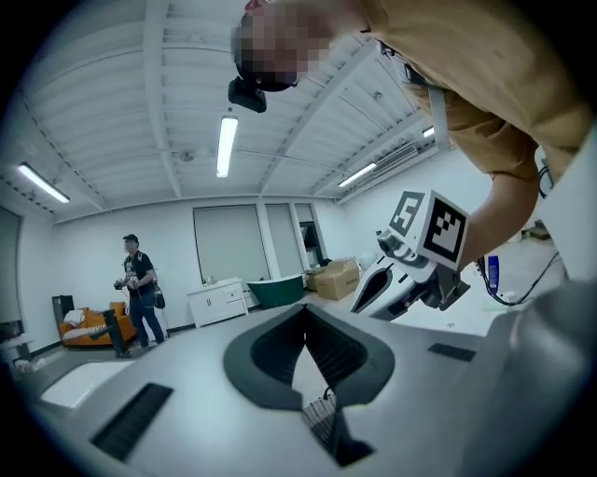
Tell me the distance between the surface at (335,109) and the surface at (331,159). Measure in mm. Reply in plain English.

The actual distance between the surface at (335,109) and the surface at (331,159) is close to 1341 millimeters.

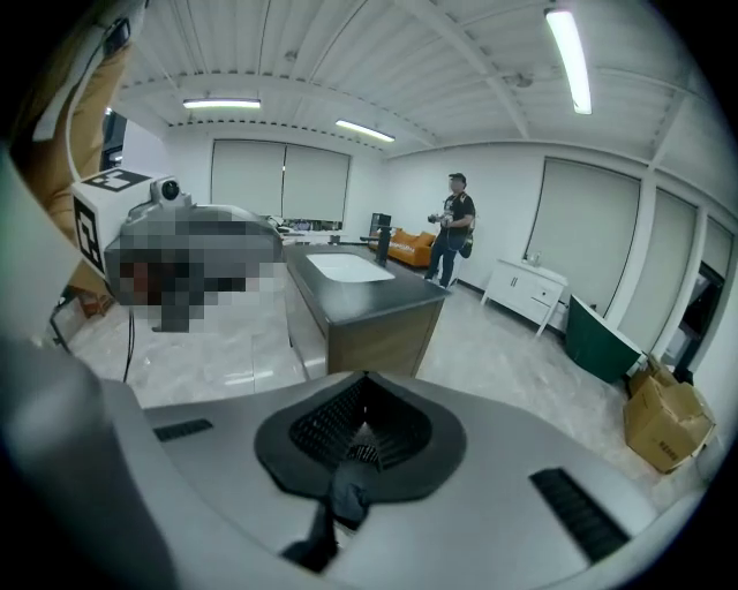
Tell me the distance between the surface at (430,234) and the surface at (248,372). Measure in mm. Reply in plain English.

The actual distance between the surface at (430,234) and the surface at (248,372) is close to 3959 millimeters.

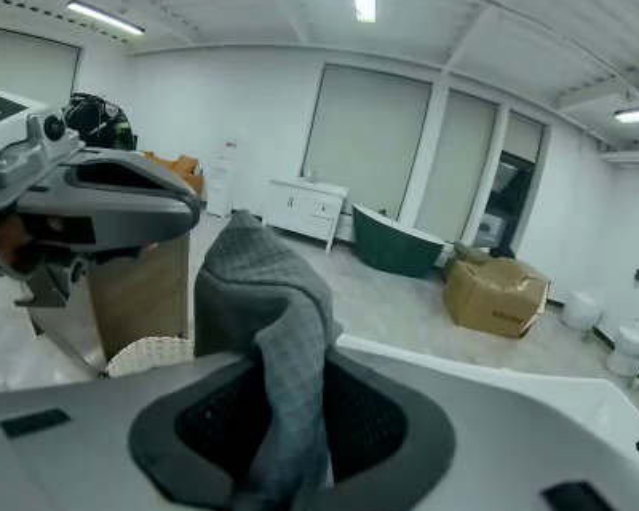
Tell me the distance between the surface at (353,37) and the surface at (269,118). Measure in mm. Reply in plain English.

The actual distance between the surface at (353,37) and the surface at (269,118) is close to 1682 millimeters.

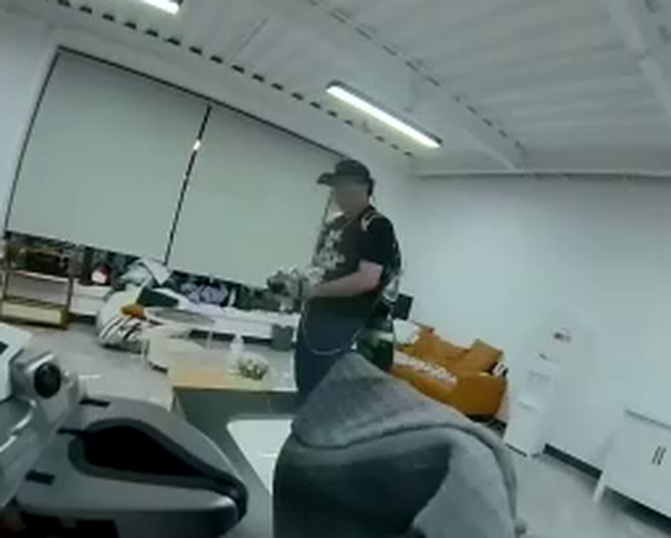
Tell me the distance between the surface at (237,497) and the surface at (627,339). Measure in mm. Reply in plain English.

The actual distance between the surface at (237,497) and the surface at (627,339) is close to 3527 millimeters.

